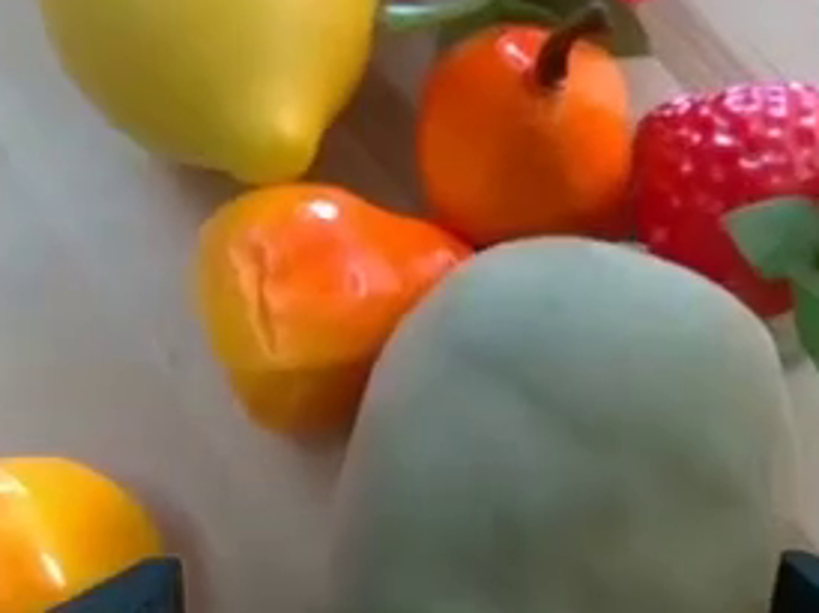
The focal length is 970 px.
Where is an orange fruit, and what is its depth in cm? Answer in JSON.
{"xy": [315, 267], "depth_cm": 11.6}
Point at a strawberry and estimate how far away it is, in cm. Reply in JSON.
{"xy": [781, 201], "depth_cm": 11.1}
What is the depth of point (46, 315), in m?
0.141
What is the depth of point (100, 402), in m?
0.139
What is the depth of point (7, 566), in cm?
11.2
